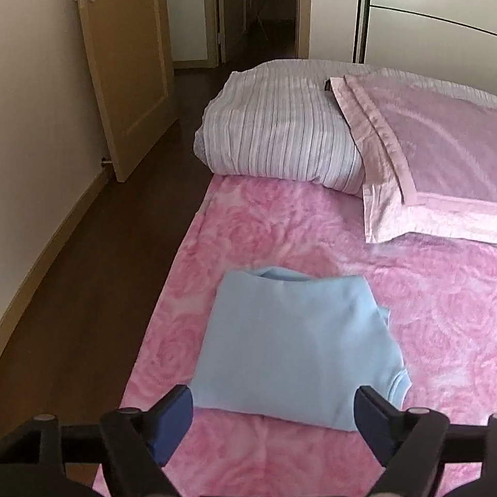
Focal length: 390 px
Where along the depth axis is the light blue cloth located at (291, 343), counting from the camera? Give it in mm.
I'd estimate 513 mm.
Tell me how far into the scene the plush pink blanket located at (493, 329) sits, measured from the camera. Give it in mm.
Its depth is about 589 mm.
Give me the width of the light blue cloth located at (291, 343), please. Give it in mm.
Just about 273 mm.
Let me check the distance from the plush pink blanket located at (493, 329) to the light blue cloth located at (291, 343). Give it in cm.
About 36.3 cm apart.
